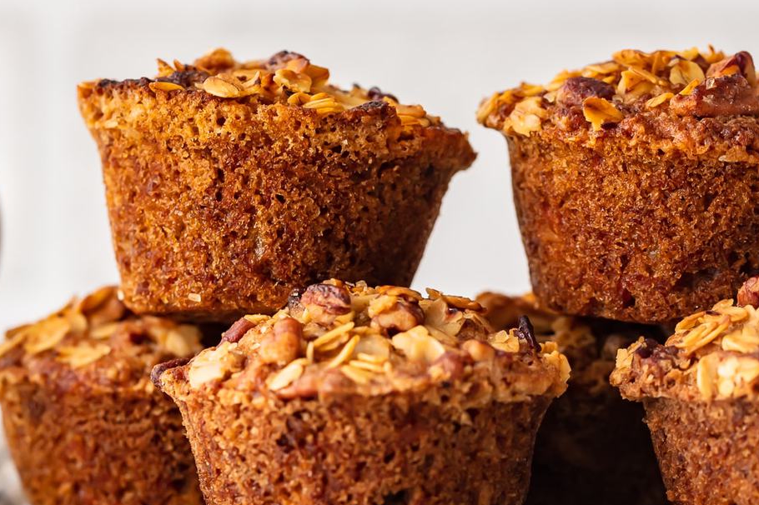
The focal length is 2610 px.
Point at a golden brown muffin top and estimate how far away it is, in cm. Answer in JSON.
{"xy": [372, 349], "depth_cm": 48.0}
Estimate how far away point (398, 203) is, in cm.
52.2
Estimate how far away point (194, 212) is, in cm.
51.9
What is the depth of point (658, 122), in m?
0.504
